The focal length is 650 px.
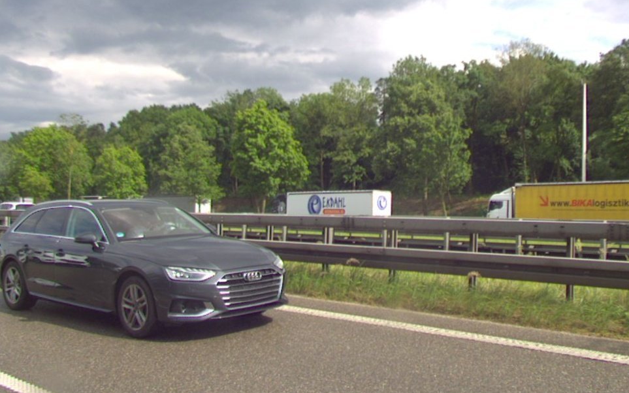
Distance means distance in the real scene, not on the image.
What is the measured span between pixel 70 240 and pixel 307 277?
3.64 meters

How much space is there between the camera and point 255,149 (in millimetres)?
53350

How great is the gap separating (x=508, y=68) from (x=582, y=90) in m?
8.18

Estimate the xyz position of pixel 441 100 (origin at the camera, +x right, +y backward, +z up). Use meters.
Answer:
(13.13, -66.78, 9.65)

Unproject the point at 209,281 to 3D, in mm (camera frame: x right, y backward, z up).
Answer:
(-1123, -7056, -882)

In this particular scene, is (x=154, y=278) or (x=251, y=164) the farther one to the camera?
(x=251, y=164)

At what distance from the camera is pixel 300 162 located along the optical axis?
56347 millimetres

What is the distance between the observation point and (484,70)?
259 feet

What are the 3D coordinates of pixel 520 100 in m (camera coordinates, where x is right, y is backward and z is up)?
(21.20, -65.91, 9.61)

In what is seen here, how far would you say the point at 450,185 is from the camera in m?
40.4

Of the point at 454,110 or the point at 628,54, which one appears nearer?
the point at 628,54

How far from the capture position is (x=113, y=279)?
23.5ft

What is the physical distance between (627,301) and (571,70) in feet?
245

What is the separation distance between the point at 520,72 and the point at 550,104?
4.75 meters

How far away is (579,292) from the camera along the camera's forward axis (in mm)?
7901

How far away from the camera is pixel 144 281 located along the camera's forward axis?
688 cm

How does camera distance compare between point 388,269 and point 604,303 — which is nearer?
point 604,303

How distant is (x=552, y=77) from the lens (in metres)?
65.0

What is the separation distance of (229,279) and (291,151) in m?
47.3

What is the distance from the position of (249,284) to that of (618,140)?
51459mm

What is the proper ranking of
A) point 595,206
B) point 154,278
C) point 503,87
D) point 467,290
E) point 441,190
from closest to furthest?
1. point 154,278
2. point 467,290
3. point 441,190
4. point 595,206
5. point 503,87

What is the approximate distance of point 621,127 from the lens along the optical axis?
168 ft

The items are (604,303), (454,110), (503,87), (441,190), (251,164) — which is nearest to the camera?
(604,303)
